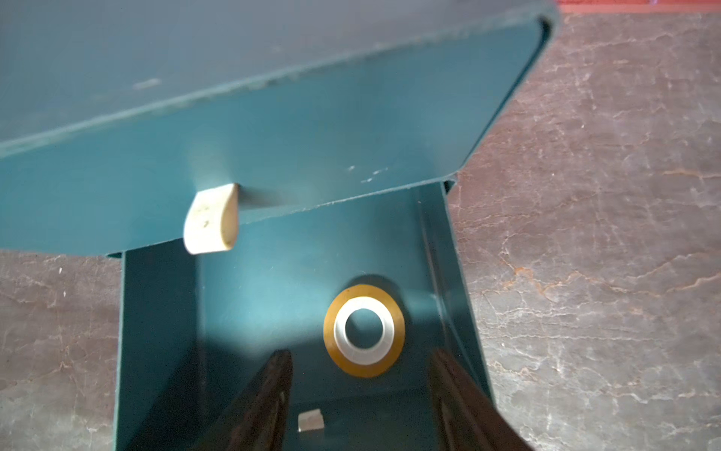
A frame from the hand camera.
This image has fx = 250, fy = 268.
Camera distance of the bottom drawer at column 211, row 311? -> 189 millimetres.
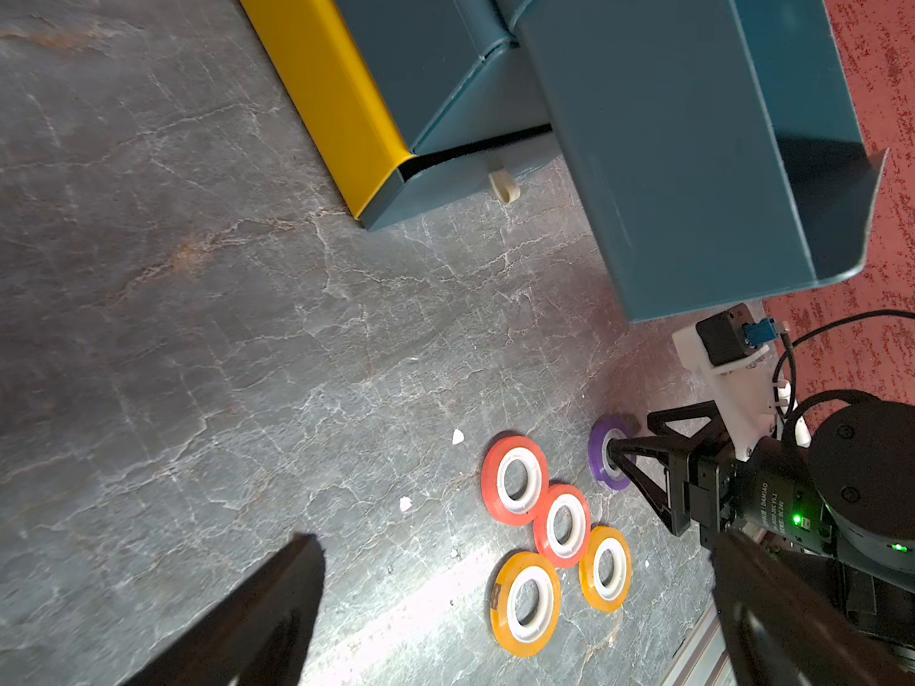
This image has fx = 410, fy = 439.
Camera distance of the purple roll? -> 358 millimetres.
